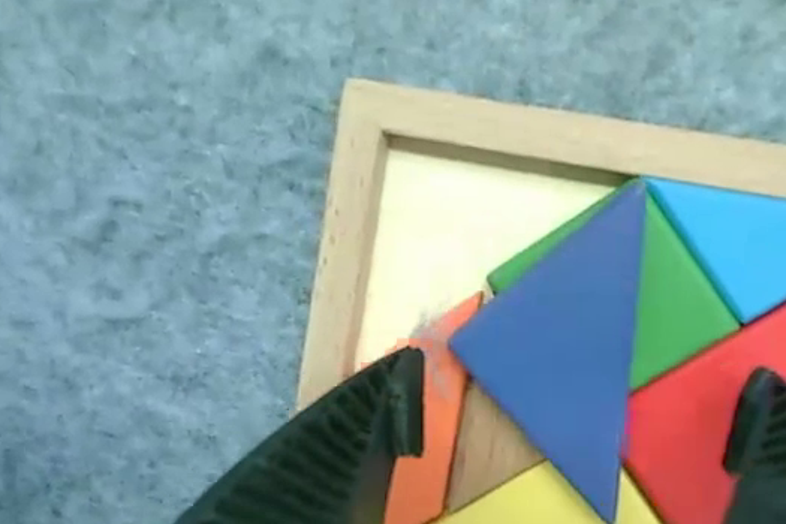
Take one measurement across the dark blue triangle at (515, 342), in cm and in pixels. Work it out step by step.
Actual size ≈ 3.3 cm
Endpoints: (453, 336), (631, 355)
Size in the image = sqrt((631 - 453)^2 + (355 - 336)^2) = 179 px
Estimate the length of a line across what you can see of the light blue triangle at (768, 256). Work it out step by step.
Actual size ≈ 2.2 cm
Endpoints: (760, 315), (778, 198)
Size in the image = sqrt((778 - 760)^2 + (315 - 198)^2) = 118 px
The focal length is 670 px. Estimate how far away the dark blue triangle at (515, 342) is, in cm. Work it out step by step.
Depth = focal length * actual size / size in the image = 670 * 3.3 / 179 = 12.4 cm
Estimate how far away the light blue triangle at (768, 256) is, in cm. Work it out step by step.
Depth = focal length * actual size / size in the image = 670 * 2.2 / 118 = 12.5 cm
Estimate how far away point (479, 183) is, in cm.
13.9
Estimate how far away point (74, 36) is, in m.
0.151
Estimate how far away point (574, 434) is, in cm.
12.6
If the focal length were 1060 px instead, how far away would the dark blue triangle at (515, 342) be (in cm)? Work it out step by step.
Depth = focal length * actual size / size in the image = 1060 * 3.3 / 179 = 19.5 cm
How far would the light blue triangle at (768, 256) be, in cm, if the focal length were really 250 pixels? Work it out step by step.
Depth = focal length * actual size / size in the image = 250 * 2.2 / 118 = 4.7 cm
